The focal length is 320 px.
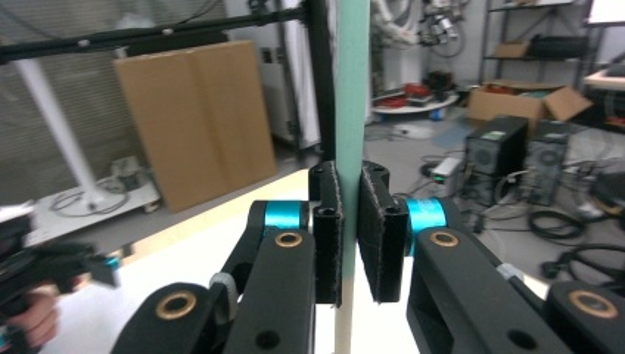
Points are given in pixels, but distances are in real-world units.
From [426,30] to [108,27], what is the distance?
2412 millimetres

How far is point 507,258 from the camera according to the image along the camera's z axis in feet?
4.30

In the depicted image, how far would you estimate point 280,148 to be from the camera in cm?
247.7

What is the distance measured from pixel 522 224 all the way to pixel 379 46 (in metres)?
2.01

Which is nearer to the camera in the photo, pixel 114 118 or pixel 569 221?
pixel 569 221

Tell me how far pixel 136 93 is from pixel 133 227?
72.3 centimetres

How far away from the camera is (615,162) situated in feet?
5.47

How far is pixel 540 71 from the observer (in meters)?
2.60

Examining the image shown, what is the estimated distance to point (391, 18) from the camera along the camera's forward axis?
8.570ft

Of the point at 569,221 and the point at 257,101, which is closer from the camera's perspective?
the point at 569,221

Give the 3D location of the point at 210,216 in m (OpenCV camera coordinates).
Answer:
(-0.216, 0.084, 0.675)

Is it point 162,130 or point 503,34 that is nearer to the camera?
point 162,130

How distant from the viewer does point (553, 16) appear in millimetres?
2476

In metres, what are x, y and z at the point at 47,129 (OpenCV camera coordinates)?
(-1.645, -0.294, 1.974)

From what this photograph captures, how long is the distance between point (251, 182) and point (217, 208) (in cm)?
141.3

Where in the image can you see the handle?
(353,111)

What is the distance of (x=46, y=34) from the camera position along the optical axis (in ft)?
6.25

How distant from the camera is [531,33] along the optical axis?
8.579 feet
